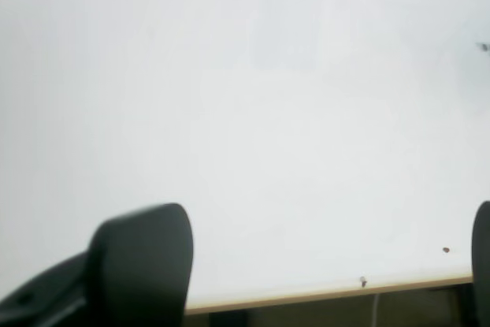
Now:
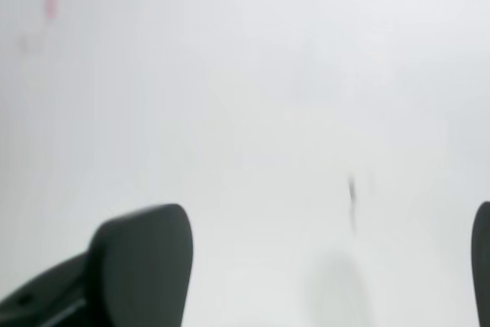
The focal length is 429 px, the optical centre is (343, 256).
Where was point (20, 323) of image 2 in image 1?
on the gripper
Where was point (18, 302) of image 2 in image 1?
on the gripper
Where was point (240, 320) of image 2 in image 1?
[190, 39]
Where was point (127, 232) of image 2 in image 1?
on the gripper
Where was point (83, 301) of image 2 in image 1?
on the gripper
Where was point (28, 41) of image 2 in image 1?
out of view
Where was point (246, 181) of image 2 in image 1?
out of view
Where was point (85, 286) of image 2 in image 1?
on the gripper
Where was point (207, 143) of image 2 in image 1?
out of view
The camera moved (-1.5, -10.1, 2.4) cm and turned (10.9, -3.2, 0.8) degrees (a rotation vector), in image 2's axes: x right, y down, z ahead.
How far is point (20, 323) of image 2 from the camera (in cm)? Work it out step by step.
In image 1: it moves with the camera, so can't triangulate
Estimated depth: about 6.4 cm
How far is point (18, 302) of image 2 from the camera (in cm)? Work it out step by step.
In image 1: it moves with the camera, so can't triangulate
Estimated depth: about 7.1 cm
